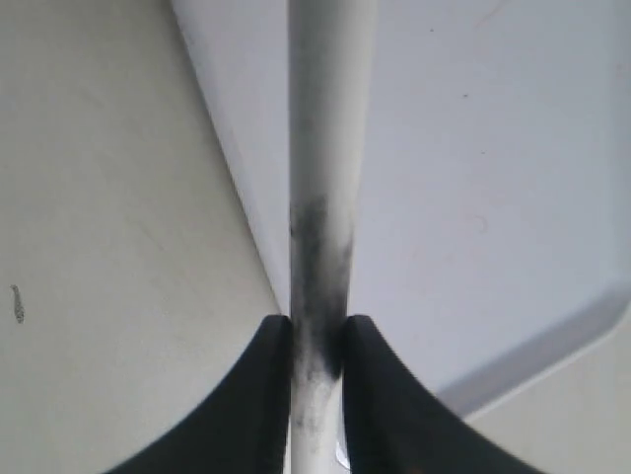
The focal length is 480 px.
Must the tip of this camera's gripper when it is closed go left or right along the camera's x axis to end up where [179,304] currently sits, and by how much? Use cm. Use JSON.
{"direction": "left", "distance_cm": 5.4}

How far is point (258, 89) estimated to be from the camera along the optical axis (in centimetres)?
17.5

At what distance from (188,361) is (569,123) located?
20.6 cm

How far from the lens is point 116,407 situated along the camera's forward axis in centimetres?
19.2

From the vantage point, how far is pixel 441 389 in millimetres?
258

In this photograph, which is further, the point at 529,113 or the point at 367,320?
the point at 529,113

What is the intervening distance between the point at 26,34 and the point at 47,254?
0.230ft

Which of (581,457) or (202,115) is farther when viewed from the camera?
(581,457)

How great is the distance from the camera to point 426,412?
7.6 cm

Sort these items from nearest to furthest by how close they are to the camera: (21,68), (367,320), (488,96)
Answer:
(367,320)
(21,68)
(488,96)

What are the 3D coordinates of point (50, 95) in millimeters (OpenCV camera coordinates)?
(-82, -38, 153)

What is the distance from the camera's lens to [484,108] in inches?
8.45

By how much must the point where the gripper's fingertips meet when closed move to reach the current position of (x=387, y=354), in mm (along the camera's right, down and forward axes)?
(13, -7, -24)

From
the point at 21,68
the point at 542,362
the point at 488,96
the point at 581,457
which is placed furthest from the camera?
the point at 581,457

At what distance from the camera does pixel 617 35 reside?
23.1 centimetres

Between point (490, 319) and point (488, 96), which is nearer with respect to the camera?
point (488, 96)

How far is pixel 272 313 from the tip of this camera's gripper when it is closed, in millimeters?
88

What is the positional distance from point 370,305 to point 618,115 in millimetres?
159

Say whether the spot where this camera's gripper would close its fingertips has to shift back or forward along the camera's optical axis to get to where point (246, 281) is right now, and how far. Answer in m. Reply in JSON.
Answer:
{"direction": "forward", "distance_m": 0.077}

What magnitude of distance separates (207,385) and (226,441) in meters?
0.147

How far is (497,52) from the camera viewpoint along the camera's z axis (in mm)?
208

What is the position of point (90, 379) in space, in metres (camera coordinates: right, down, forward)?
(-0.084, 0.061, 0.185)

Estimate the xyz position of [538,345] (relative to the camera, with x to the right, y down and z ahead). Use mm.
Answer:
(127, 72, 277)

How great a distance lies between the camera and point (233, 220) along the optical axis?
0.187 metres

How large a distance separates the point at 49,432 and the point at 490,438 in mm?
233

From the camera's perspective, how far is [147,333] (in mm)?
188

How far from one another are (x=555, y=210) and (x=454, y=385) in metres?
0.105
